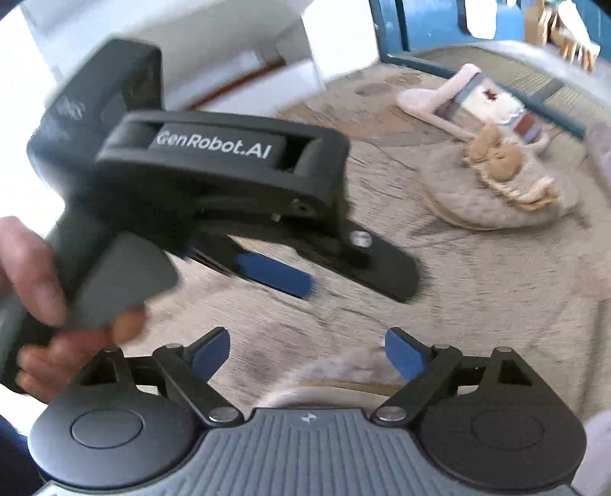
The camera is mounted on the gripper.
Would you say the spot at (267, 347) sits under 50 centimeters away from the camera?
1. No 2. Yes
2.
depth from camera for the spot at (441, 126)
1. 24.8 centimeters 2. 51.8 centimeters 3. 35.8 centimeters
3.
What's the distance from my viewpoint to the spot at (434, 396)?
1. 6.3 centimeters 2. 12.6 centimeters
1.
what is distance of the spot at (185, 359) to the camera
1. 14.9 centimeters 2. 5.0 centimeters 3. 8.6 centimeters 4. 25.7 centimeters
3.
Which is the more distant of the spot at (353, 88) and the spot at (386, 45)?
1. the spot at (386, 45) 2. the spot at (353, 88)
1.
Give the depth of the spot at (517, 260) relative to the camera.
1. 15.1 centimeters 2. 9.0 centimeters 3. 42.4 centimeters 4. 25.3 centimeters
4.
